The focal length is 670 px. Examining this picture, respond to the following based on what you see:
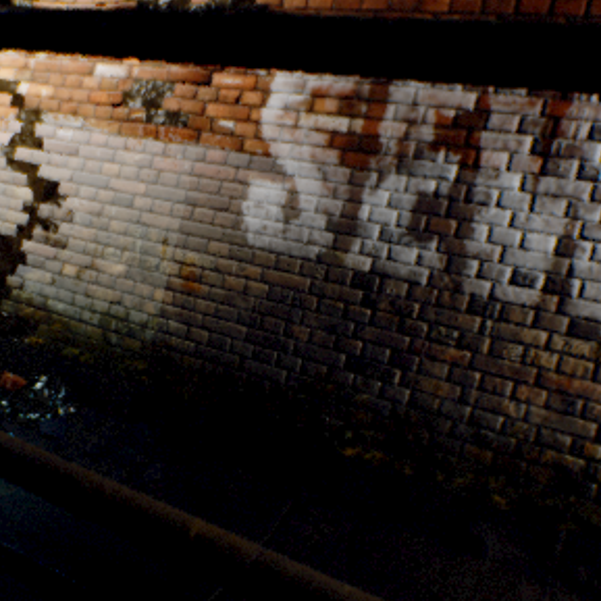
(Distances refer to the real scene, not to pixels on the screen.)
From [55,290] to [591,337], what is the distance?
331 cm

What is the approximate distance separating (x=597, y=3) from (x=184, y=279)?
101 inches

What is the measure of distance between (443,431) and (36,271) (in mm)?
2952

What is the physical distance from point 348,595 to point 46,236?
14.7 ft

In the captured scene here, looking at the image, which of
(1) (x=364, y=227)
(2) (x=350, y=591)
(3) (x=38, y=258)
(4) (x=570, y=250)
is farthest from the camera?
(3) (x=38, y=258)

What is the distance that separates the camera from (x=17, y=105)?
473 cm

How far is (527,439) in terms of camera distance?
352cm

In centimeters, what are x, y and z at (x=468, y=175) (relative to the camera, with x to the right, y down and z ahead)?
(84, -63, 370)

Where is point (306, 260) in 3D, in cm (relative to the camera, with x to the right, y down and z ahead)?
(1, -22, 396)

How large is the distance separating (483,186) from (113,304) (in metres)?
2.37

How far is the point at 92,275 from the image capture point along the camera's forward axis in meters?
4.44

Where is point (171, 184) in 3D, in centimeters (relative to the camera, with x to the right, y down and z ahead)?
(-86, -75, 429)

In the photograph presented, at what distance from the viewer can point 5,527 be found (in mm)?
2880

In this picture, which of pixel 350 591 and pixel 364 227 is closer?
pixel 350 591

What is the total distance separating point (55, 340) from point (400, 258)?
241cm

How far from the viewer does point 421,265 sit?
375 centimetres

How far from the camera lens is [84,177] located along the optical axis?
14.8 feet

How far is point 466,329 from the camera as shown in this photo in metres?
3.65

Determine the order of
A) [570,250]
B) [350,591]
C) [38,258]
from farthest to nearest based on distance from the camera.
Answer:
[38,258]
[570,250]
[350,591]

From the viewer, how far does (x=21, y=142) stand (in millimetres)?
4682

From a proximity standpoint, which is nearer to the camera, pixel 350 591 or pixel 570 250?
pixel 350 591

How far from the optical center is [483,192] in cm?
368
